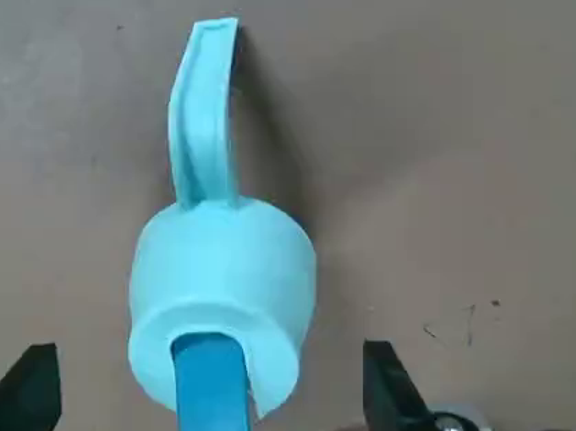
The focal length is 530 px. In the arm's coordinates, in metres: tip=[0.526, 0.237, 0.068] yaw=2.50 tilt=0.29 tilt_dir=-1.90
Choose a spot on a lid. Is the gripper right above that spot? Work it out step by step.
Lid: at (222, 277)
Where the gripper would land: (214, 350)
Offset right in the picture ≈ 0.002 m
Offset up in the picture ≈ 0.022 m
Picture right, in the arm's axes = (cos(yaw), sin(yaw)) = (cos(2.50), sin(2.50)) = (-0.801, 0.598)
Picture up, in the arm's axes = (-sin(yaw), cos(yaw)) = (-0.598, -0.801)
Move = offset right × picture right + offset up × picture up = 0.002 × (-0.801, 0.598) + 0.022 × (-0.598, -0.801) = (-0.015, -0.016) m
Goal = tip + move = (0.526, 0.237) + (-0.015, -0.016) = (0.511, 0.221) m
Distance to move = √((-0.015)² + (-0.016)²) = 0.022 m
Lined up (within 0.02 m)? 0.022 ≥ 0.02, so no
